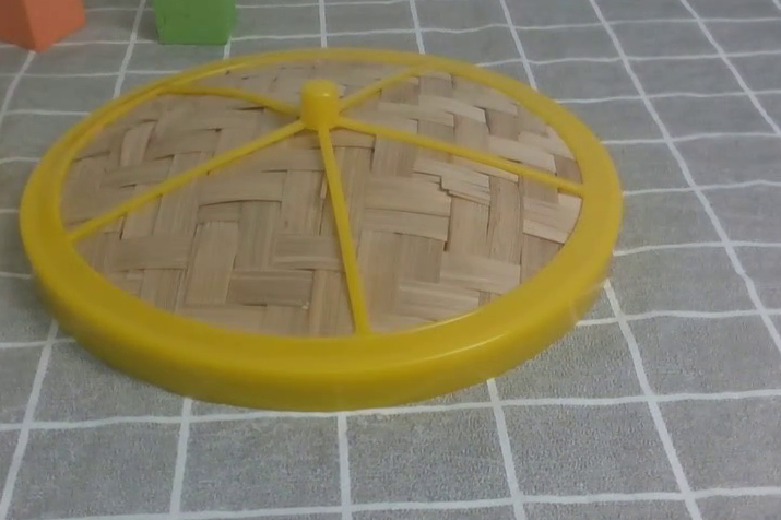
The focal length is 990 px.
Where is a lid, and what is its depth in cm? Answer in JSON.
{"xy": [318, 226], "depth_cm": 33.5}
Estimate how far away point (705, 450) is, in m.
0.296
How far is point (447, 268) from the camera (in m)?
0.329
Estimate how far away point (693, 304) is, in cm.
34.6
